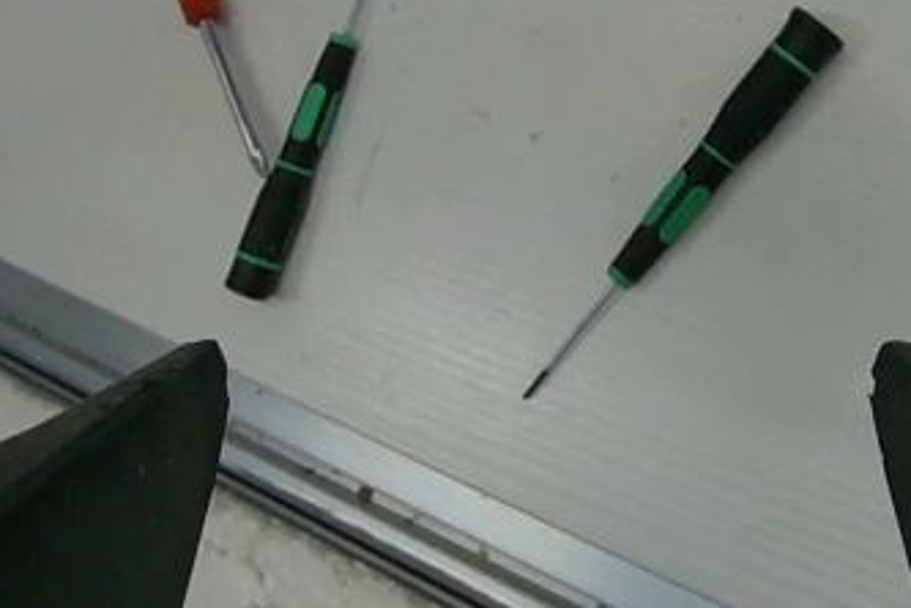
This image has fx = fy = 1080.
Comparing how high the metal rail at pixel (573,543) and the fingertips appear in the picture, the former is lower.
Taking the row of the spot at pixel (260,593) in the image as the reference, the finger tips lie above it.
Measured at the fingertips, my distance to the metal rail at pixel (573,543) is 0.202 m.
